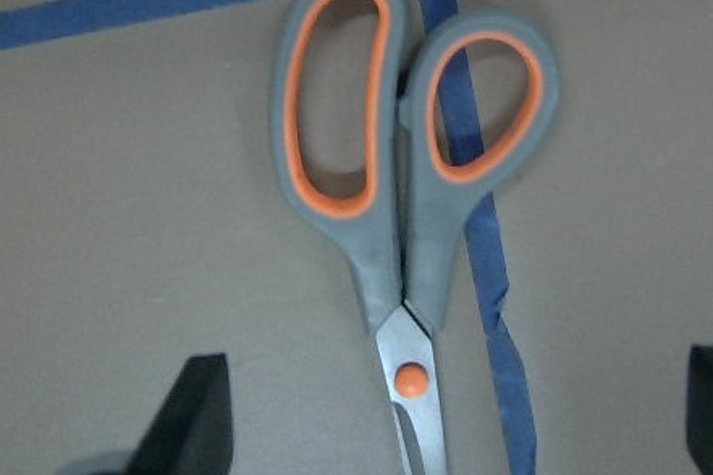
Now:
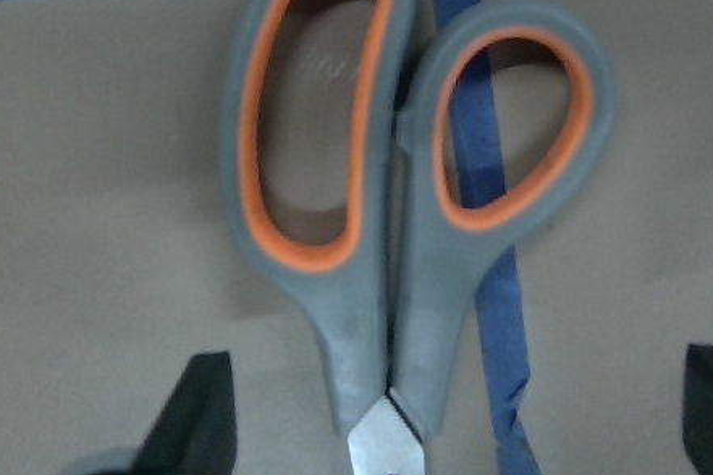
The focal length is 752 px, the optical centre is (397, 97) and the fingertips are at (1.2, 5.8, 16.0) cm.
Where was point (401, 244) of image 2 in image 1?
[407, 196]
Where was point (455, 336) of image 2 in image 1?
[450, 261]
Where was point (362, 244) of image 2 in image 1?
[379, 197]
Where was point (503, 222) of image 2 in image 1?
[482, 175]
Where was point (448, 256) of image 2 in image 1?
[442, 202]
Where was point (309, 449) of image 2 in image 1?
[347, 346]
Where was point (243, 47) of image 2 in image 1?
[283, 59]
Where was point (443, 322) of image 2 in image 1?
[441, 251]
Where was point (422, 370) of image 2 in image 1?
[428, 285]
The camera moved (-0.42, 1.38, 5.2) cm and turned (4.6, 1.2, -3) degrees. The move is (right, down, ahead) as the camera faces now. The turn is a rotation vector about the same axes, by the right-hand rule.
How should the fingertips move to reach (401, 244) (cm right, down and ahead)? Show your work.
In image 1: (407, 196)
Lens distortion: small
Without the rotation = (407, 196) rotated by (-4.6, -1.2, 3) degrees = (384, 258)
Parallax in x = 384 - 401 = -17 px
Pixels from centre = 384 - 397 = -13 px
Depth = (focal length × move right - pixels from centre × move ahead) / parallax = (752 × (-0.42) - (-13) × 5.2) / (-17) = (-315.84 - (-67.6)) / (-17) = -248.24 / (-17) = 14.6 cm
Right of the camera = (x - centre x) × depth / focal length = (401 - 397) × 14.6 / 752 = 0.1 cm
Down from the camera = (y - centre y) × depth / focal length = (244 - 97) × 14.6 / 752 = 2.9 cm
From the fingertips = (right, down, depth) - fingertips = (0.1, 2.9, 14.6) - (1.2, 5.8, 16.0) = (-1.1, -2.9, -1.4) cm
Is that point where the fingertips would close? no
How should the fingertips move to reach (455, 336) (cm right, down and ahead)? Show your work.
In image 1: (450, 261)
Lens distortion: small
Without the rotation = (450, 261) rotated by (-4.6, -1.2, 3) degrees = (425, 327)
Parallax in x = 425 - 455 = -30 px
Pixels from centre = 425 - 397 = 28 px
Depth = (focal length × move right - pixels from centre × move ahead) / parallax = (752 × (-0.42) - 28 × 5.2) / (-30) = (-315.84 - 145.6) / (-30) = -461.44 / (-30) = 15.4 cm
Right of the camera = (x - centre x) × depth / focal length = (455 - 397) × 15.4 / 752 = 1.2 cm
Down from the camera = (y - centre y) × depth / focal length = (336 - 97) × 15.4 / 752 = 4.9 cm
From the fingertips = (right, down, depth) - fingertips = (1.2, 4.9, 15.4) - (1.2, 5.8, 16.0) = (0.0, -0.9, -0.6) cm
Is that point where the fingertips would close? yes
